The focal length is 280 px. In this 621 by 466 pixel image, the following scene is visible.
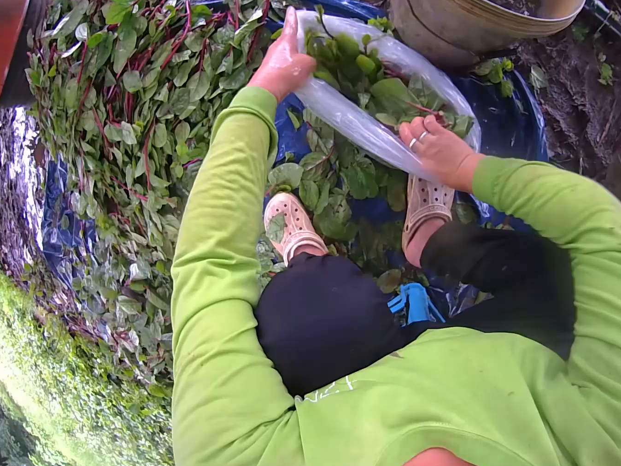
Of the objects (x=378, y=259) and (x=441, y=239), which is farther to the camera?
(x=378, y=259)

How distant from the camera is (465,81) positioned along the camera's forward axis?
52.4cm

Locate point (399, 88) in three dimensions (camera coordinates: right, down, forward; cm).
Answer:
(14.9, -24.9, 42.3)

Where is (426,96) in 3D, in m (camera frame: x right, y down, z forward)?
(0.205, -0.244, 0.433)

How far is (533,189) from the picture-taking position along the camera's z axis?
0.828 ft

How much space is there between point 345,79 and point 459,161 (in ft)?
0.840

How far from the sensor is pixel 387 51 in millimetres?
408

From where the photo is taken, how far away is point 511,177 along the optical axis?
286mm

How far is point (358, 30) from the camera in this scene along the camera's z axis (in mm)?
406

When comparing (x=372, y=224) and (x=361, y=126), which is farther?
(x=372, y=224)

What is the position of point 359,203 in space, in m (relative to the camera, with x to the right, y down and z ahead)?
(0.112, -0.067, 0.642)

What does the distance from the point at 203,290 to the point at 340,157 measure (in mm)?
477

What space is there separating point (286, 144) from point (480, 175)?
0.428 m

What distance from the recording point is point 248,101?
11.49 inches

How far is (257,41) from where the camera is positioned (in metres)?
0.550

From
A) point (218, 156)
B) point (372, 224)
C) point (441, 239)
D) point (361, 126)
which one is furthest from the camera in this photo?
point (372, 224)

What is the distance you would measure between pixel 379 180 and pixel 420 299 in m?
0.309

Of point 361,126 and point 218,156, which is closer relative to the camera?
point 218,156

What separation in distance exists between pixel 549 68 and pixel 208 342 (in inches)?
35.63

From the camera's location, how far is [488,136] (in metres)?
0.558

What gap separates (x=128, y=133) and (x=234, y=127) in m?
0.389

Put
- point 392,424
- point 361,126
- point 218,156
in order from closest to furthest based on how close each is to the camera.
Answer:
point 392,424 < point 218,156 < point 361,126

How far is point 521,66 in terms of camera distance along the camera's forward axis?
1.515 feet
